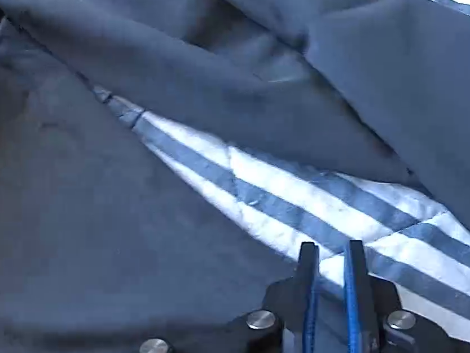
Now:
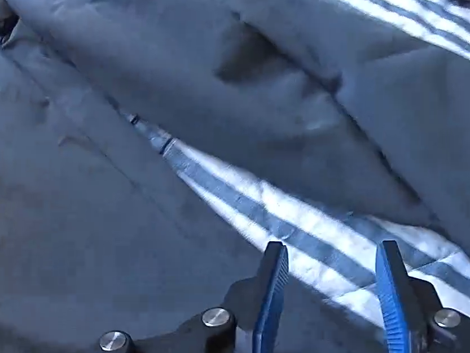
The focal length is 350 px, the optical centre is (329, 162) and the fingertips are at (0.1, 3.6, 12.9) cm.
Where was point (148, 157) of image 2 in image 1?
[120, 134]
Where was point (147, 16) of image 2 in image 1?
out of view
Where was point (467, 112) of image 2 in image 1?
[440, 58]
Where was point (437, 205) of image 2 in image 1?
[415, 161]
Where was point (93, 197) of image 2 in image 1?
[70, 178]
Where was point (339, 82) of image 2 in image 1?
[306, 40]
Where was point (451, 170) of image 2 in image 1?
[426, 121]
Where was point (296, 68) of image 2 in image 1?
[263, 31]
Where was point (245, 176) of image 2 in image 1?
[212, 141]
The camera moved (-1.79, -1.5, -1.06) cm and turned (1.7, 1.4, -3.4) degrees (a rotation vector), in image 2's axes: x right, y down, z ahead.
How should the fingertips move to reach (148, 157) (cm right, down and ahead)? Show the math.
Same point in image 1: (120, 134)
Lens distortion: too large to triangulate
Estimated depth ≈ 16.9 cm
Right of the camera ≈ -9.6 cm
Down from the camera ≈ -0.2 cm
From the fingertips = (right, down, depth) - fingertips = (-9.6, -0.2, 16.9) - (0.1, 3.6, 12.9) = (-9.7, -3.8, 4.0) cm
Between the fingers? no
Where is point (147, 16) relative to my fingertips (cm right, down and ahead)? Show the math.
Same point in image 1: out of view, so can't triangulate
Estimated depth ≈ 20.1 cm
Right of the camera ≈ -12.4 cm
Down from the camera ≈ -10.0 cm
From the fingertips = (right, down, depth) - fingertips = (-12.4, -10.0, 20.1) - (0.1, 3.6, 12.9) = (-12.5, -13.6, 7.2) cm
Between the fingers? no
